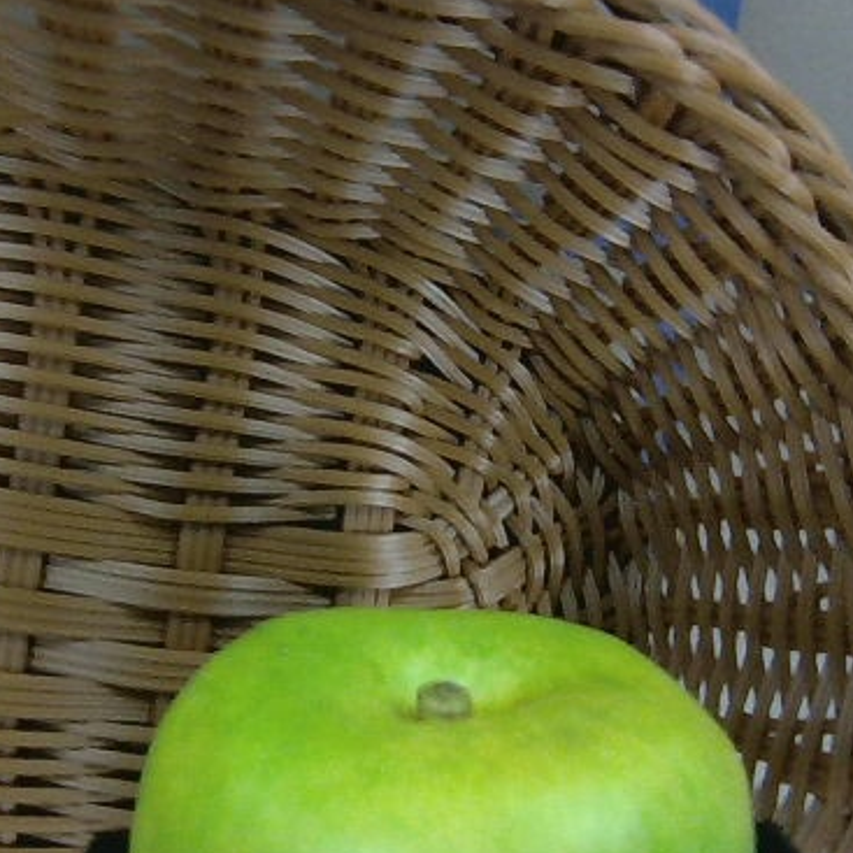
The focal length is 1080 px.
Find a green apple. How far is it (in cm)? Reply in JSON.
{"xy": [419, 823], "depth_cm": 11.8}
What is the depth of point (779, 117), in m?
0.164
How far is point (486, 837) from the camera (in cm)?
11.8
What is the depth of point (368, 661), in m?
0.147
